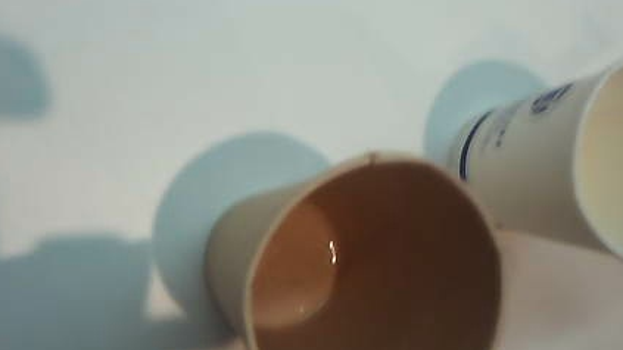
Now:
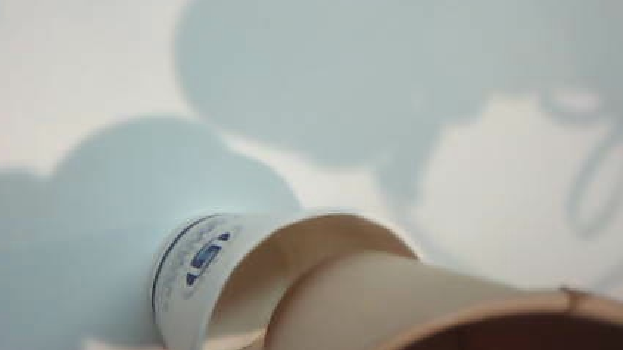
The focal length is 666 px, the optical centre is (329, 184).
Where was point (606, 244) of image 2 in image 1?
out of view
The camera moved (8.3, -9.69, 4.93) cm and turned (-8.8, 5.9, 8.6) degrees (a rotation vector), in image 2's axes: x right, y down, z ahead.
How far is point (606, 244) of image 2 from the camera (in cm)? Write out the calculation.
Same point in image 1: out of view, so can't triangulate
Depth ≈ 35.9 cm
